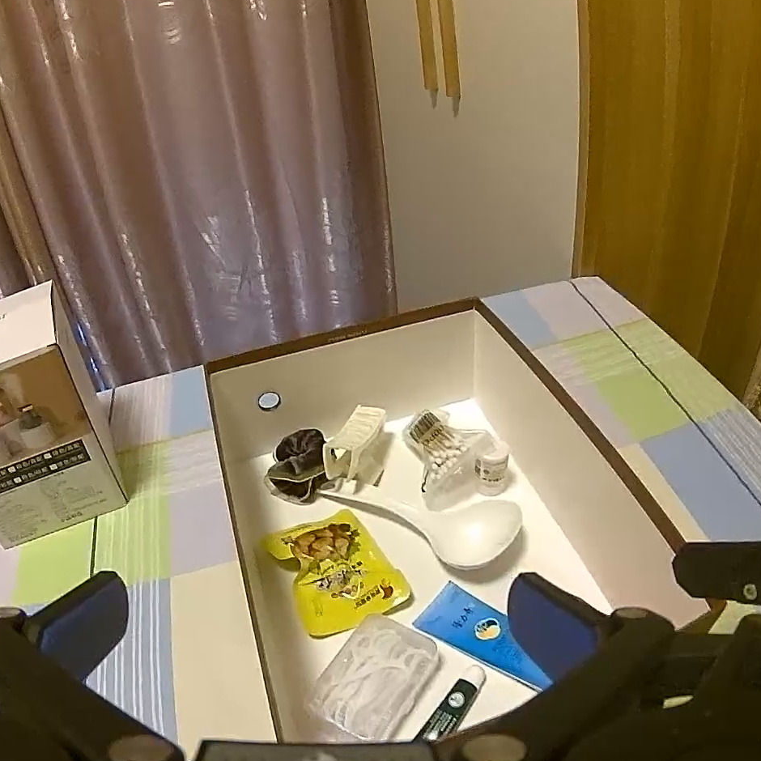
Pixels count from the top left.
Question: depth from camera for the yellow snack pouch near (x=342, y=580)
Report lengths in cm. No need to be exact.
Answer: Depth: 43cm.

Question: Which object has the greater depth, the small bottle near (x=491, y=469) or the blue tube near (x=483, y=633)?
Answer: The farther one is the small bottle.

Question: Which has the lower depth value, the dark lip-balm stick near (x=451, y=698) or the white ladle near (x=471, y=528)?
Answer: The dark lip-balm stick is the nearer one.

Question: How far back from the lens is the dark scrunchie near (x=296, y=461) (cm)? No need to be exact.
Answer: Around 49cm.

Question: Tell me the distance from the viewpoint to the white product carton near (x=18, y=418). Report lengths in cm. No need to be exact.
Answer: About 44cm.

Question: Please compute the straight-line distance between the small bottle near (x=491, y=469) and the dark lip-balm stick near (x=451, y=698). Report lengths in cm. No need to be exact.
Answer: ~19cm

